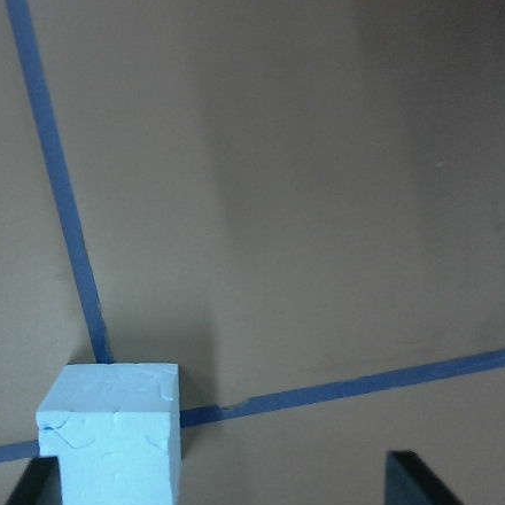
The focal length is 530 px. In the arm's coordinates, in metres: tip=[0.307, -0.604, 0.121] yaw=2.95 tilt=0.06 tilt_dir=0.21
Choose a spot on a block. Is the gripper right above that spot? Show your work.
Block: at (107, 419)
Where the gripper would land: (215, 351)
Offset right in the picture ≈ -0.047 m
Offset up in the picture ≈ -0.012 m
Picture right, in the arm's axes = (cos(yaw), sin(yaw)) = (cos(2.95), sin(2.95)) = (-0.982, 0.190)
Picture up, in the arm's axes = (-sin(yaw), cos(yaw)) = (-0.190, -0.982)
Move = offset right × picture right + offset up × picture up = -0.047 × (-0.982, 0.190) + (-0.012) × (-0.190, -0.982) = (0.048, 0.003) m
Target = tip + move = (0.307, -0.604) + (0.048, 0.003) = (0.355, -0.601) m
Length of the move = √(0.048² + 0.003²) = 0.048 m
Lined up (within 0.02 m)? 0.048 ≥ 0.02, so no
